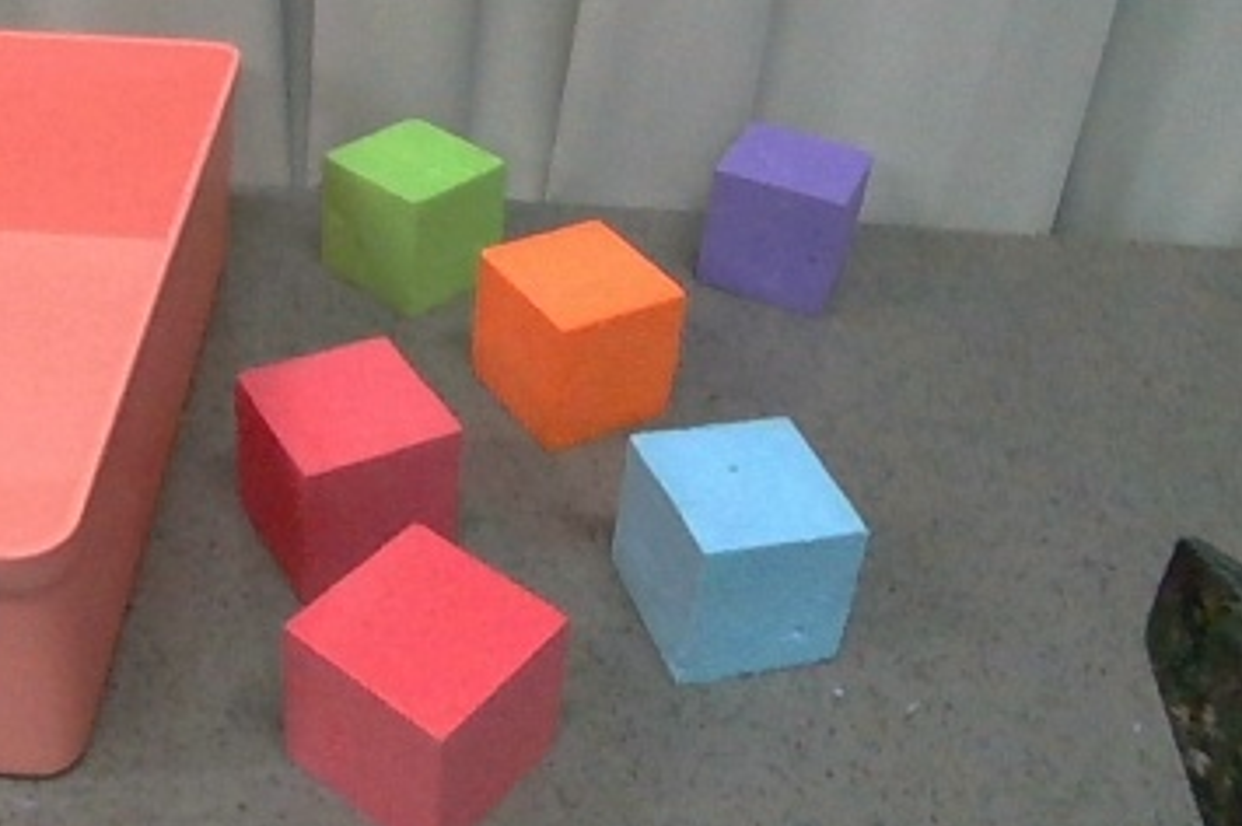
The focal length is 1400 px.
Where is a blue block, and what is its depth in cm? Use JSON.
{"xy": [736, 547], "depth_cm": 43.2}
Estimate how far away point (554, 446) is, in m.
0.559
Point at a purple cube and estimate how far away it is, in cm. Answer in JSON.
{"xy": [785, 190], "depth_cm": 63.0}
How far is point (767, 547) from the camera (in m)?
0.435
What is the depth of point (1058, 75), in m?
0.673
